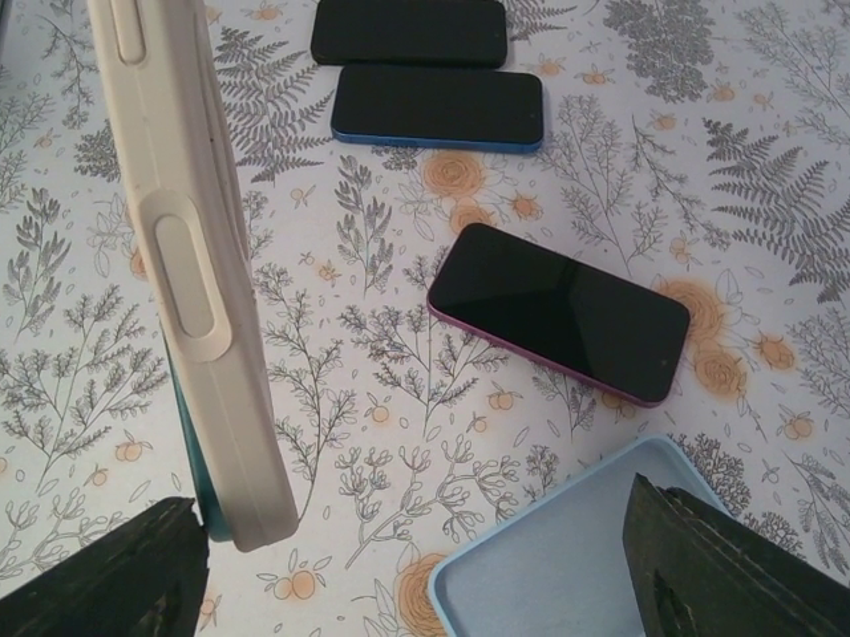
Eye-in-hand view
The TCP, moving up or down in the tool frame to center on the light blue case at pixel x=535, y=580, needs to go 6in down.
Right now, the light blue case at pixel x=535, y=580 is 8in from the gripper tips.
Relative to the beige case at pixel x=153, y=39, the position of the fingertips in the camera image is lower.
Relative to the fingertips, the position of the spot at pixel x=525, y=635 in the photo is lower.
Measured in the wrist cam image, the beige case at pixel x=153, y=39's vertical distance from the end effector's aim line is 3in up.
